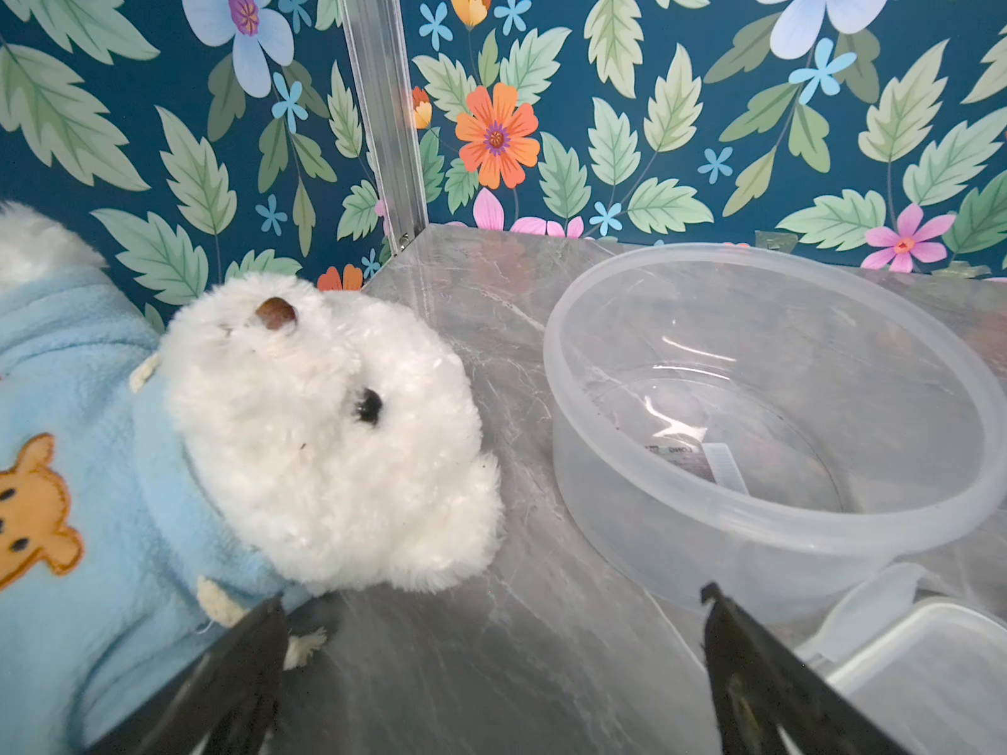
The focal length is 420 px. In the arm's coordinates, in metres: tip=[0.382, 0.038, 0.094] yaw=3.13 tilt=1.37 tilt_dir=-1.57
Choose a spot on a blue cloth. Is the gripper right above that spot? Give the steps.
Blue cloth: pixel (43, 662)
Where the gripper would land: (511, 731)
Error right in the image: about -0.124 m
Error up in the image: about 0.001 m
Image right, in the arm's axes = (cos(yaw), sin(yaw)) = (cos(3.13), sin(3.13)) = (-1.000, 0.012)
Image up, in the arm's axes = (-sin(yaw), cos(yaw)) = (-0.012, -1.000)
Move = error right * image right + error up * image up = -0.124 * (-1.000, 0.012) + 0.001 * (-0.012, -1.000) = (0.124, -0.002) m
New position = tip + move = (0.382, 0.038) + (0.124, -0.002) = (0.506, 0.036) m
Length of the move = sqrt(0.124^2 + (-0.002)^2) = 0.124 m
Lined up (within 0.02 m)? 0.124 >= 0.02, so no
